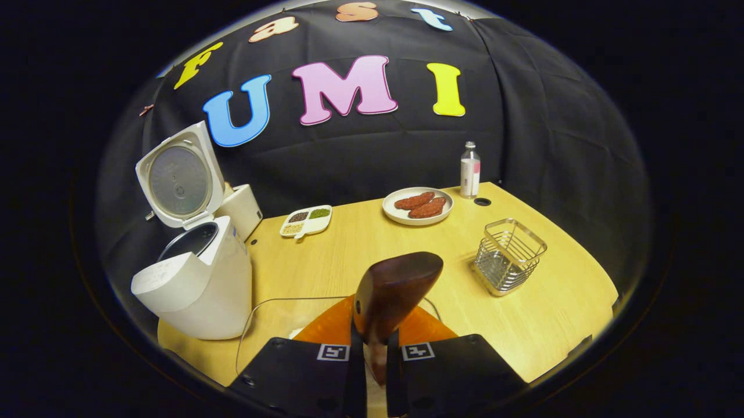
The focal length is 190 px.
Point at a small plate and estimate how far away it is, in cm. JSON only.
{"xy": [409, 193], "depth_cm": 61.7}
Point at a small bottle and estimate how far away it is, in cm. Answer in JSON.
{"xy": [468, 160], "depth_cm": 49.6}
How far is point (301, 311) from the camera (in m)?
0.263
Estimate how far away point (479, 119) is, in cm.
67.1
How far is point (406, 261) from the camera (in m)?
0.076
